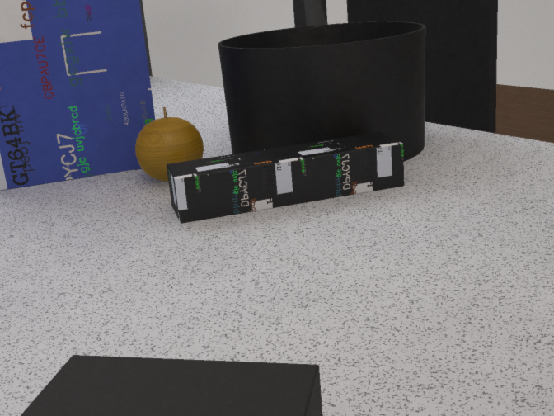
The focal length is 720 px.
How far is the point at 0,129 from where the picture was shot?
674mm

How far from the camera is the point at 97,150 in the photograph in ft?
2.318

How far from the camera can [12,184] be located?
692mm

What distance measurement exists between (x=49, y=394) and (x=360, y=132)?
0.419m

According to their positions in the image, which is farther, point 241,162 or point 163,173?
point 163,173

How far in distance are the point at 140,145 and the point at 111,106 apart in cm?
7.4

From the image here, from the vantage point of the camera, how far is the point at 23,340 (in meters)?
0.395

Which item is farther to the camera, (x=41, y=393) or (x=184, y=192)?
(x=184, y=192)

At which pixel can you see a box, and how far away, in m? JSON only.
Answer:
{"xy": [284, 176], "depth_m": 0.570}

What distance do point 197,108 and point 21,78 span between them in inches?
14.65

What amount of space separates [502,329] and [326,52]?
31.8 cm

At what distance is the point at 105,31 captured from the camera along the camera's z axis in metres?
0.677

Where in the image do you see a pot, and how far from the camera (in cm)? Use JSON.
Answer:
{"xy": [326, 83], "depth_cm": 62.1}

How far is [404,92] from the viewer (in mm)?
651

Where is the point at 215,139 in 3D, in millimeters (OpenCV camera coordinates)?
(-70, -79, 825)

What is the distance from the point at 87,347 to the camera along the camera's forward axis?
382 millimetres

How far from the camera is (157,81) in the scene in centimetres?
130.8

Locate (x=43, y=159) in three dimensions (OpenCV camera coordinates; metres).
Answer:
(-0.227, -0.047, 0.694)

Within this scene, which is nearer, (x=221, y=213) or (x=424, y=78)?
(x=221, y=213)
